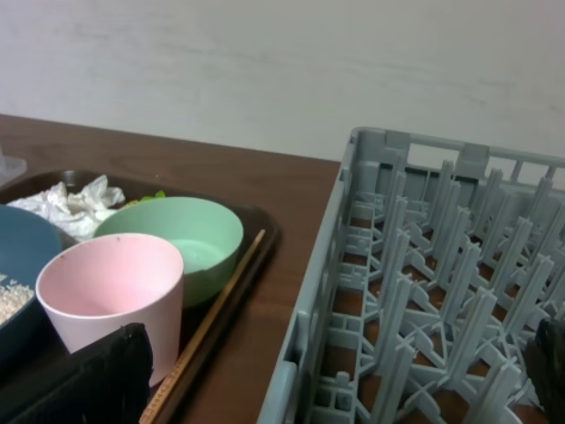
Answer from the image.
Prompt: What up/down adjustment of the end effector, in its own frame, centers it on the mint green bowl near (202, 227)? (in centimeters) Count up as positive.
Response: -9.2

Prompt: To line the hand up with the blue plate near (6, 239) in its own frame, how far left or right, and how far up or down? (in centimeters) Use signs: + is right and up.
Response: -28.0, -8.5

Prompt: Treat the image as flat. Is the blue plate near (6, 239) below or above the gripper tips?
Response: above

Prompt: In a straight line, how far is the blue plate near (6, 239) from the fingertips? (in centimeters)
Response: 36.2

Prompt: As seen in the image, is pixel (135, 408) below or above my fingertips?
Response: below

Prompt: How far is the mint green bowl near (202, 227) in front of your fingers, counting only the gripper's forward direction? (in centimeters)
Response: 25.2

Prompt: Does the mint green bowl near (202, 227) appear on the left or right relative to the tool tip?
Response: left

